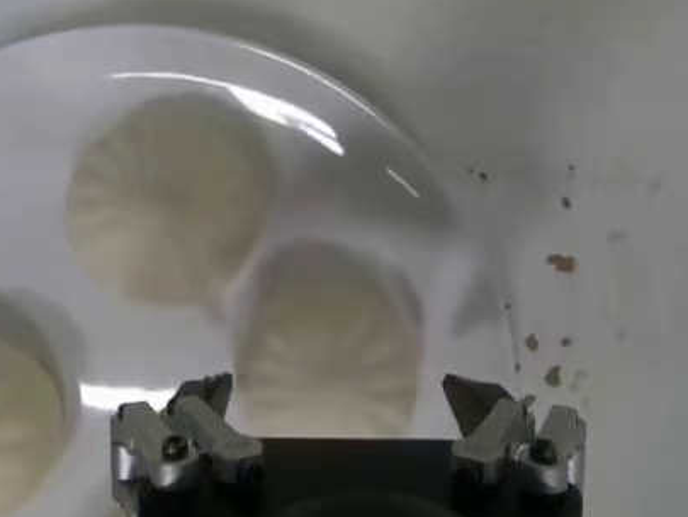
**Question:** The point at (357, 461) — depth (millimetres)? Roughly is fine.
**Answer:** roughly 158 mm

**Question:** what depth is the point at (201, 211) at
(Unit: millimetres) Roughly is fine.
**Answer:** roughly 209 mm

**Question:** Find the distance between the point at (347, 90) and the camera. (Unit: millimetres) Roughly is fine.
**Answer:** roughly 244 mm

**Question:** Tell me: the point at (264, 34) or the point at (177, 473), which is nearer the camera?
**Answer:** the point at (177, 473)

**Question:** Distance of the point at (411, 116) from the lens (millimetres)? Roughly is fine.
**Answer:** roughly 269 mm

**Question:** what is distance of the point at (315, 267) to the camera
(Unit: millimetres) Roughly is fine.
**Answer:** roughly 257 mm

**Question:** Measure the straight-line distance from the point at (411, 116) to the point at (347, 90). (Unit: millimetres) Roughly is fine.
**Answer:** roughly 40 mm

